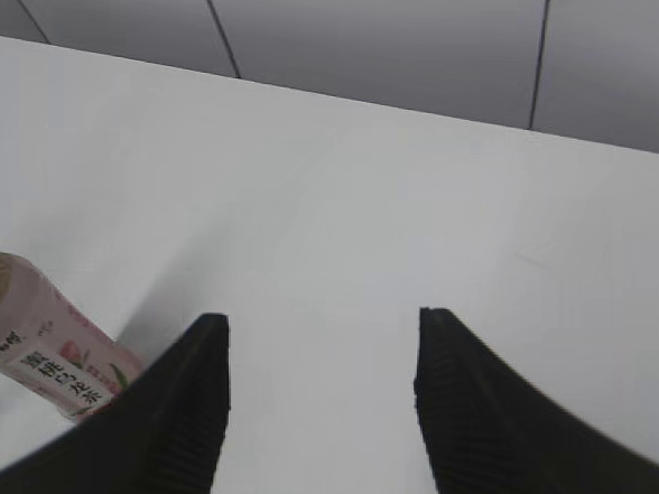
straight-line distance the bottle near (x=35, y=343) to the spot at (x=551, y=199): 0.414 m
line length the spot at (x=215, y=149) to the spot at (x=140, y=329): 0.215 m
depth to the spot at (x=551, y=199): 0.486 m
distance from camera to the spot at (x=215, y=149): 0.594 m
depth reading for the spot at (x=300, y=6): 0.652 m
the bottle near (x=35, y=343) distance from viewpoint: 0.332 m
